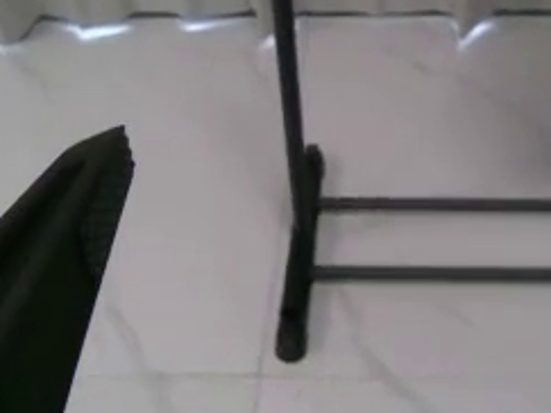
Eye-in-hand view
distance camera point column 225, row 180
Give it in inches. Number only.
48.4
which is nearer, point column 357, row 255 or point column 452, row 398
point column 452, row 398
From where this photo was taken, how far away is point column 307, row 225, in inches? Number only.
42.2
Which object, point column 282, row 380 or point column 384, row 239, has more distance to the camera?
point column 384, row 239
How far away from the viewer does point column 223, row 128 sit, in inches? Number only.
52.4
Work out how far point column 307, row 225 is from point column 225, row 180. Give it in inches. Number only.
8.4
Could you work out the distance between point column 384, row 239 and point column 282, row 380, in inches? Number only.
11.0
